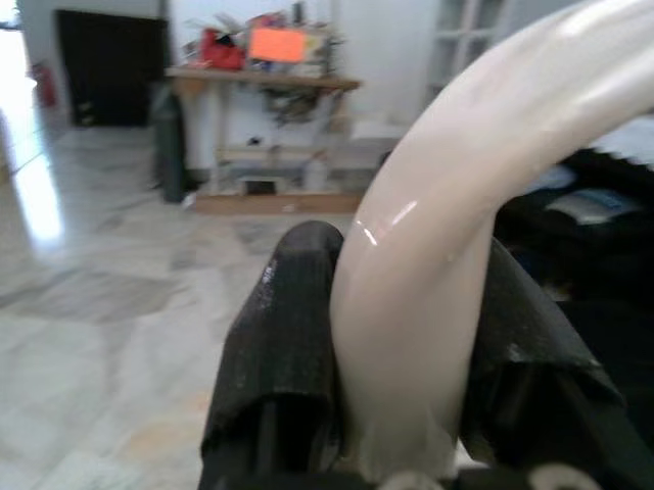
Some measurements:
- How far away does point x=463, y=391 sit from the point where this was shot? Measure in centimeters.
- Approximately 6.3 centimeters.
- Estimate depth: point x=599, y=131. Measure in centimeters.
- Approximately 7.3 centimeters.
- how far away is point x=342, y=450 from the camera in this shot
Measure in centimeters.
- Approximately 6.4 centimeters.
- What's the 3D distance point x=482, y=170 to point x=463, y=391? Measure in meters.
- Approximately 0.038 meters.
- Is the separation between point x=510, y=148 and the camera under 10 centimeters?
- Yes.
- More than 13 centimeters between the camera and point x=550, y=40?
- No.
